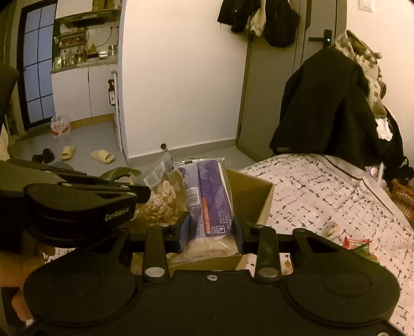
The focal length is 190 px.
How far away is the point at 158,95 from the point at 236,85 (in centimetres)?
63.2

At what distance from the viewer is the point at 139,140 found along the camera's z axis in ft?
4.135

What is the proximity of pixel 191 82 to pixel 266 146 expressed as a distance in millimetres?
718

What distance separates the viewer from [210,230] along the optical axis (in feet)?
0.424

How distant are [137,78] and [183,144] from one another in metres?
0.610

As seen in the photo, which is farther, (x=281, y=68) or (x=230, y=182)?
(x=281, y=68)

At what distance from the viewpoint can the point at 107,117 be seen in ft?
6.861

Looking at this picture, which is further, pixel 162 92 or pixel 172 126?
pixel 172 126

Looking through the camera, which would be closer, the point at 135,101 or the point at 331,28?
the point at 331,28

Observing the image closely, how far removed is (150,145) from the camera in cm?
132.7

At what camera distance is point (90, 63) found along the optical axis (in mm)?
1678

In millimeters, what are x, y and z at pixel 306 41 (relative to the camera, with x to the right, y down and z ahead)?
(563, -775, 865)

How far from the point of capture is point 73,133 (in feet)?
5.680

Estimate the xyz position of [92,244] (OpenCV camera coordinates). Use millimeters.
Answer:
(-56, 35, 73)

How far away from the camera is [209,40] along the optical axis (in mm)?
1125

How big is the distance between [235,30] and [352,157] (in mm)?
1171

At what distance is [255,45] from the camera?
1.214m
